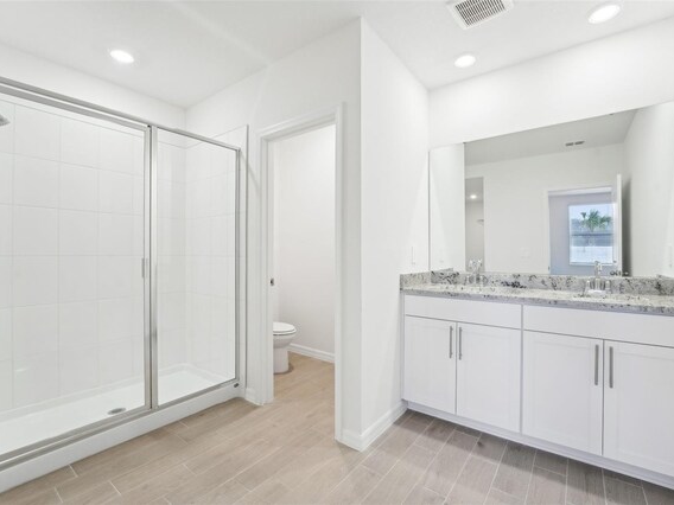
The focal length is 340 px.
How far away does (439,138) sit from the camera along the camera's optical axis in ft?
9.23

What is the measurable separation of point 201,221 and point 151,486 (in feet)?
6.58

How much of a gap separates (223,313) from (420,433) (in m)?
1.79

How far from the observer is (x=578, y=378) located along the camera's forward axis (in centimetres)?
183

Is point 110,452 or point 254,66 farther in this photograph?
point 254,66

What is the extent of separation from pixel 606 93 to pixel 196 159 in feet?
10.1

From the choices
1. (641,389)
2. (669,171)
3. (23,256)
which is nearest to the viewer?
(641,389)

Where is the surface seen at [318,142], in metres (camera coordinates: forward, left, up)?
(3.69, 0.20, 1.19)

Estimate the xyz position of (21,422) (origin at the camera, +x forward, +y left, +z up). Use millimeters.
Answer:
(2144, 1970, -1065)

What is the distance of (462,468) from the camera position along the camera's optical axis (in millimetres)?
1838

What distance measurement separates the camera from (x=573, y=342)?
184 centimetres

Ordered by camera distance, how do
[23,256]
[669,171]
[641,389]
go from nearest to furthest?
[641,389]
[669,171]
[23,256]

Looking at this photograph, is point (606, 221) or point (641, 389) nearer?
point (641, 389)

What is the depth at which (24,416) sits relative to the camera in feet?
7.34

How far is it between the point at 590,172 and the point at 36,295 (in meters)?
3.93

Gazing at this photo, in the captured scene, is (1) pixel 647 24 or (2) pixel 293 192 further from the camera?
(2) pixel 293 192

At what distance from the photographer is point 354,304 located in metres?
2.07

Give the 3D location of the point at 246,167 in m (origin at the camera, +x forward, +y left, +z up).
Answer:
(2.74, 0.73, 0.68)

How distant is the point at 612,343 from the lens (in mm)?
1737

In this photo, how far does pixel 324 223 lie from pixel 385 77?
1676 millimetres

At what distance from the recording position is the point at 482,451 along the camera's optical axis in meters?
2.00

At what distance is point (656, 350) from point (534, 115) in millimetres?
1636

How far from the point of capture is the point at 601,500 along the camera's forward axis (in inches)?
62.8
